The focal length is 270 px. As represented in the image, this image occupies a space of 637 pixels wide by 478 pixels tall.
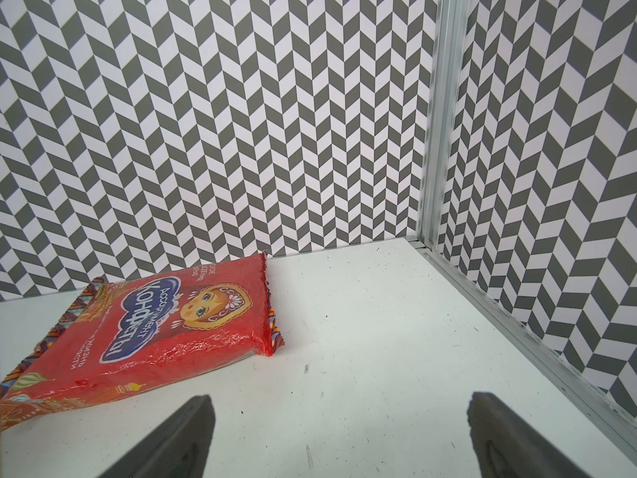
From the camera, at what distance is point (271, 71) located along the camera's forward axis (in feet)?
1.23

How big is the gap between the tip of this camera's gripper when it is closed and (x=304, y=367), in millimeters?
185

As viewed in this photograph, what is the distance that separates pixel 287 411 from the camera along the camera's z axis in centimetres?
22.8

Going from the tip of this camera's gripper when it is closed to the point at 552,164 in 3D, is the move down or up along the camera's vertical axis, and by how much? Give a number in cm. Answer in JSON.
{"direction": "up", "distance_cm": 13.1}

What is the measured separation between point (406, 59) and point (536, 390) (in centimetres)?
41.3

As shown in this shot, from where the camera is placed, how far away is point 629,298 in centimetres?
24.6

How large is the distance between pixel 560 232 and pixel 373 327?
0.23 meters

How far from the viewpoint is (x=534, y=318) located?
0.34 metres

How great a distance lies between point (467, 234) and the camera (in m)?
0.45

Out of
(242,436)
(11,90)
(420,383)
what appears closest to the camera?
(242,436)

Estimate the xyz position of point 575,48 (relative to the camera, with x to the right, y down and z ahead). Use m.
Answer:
(0.249, -0.173, 0.264)

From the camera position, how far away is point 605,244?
0.26 m

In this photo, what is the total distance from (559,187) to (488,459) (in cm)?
32.9

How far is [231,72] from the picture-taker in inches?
14.39

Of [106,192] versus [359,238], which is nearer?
[106,192]

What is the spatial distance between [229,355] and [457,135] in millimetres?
444

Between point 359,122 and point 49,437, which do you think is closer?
point 49,437

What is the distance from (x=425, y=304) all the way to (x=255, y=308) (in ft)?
0.69

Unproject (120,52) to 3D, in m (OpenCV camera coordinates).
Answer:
(-0.242, -0.212, 0.335)

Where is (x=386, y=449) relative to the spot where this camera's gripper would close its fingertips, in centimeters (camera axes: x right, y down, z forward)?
(5.1, 9.5, 10.4)

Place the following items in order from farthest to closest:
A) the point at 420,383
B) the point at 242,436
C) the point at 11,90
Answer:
the point at 11,90 > the point at 420,383 > the point at 242,436

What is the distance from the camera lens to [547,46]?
28.7cm

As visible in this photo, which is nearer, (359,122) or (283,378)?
(283,378)

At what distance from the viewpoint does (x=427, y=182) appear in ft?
1.58

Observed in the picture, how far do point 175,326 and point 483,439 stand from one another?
0.867ft

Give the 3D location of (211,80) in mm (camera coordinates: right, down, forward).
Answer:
(-143, -197, 365)

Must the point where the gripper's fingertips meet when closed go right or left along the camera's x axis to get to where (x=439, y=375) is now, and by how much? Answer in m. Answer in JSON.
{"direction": "right", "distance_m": 0.114}
